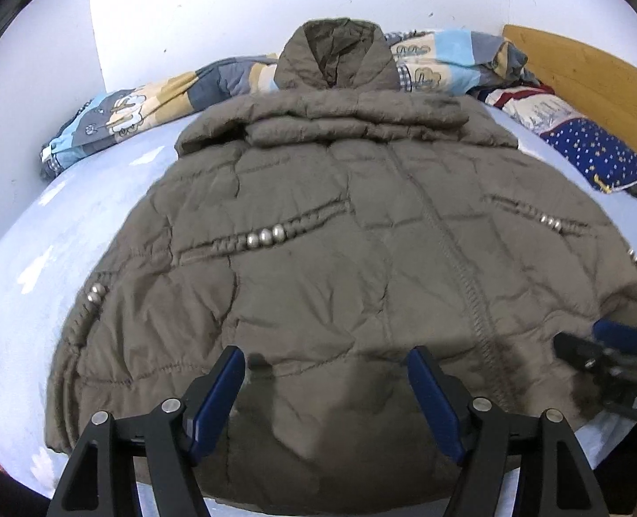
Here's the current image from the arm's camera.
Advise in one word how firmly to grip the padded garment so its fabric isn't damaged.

Gently

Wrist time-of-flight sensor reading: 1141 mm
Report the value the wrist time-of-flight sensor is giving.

1141 mm

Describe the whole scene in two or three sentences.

A puffy olive-brown jacket with bead-like studs along its pockets lies on a pale blue sheet with white star shapes. Patterned bedding is bunched up behind it, near a wooden board and white walls. Black gripper fingers with blue pads reach in from the bottom and right edges.

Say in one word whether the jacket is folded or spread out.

Spread

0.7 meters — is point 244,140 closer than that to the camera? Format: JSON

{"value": true}

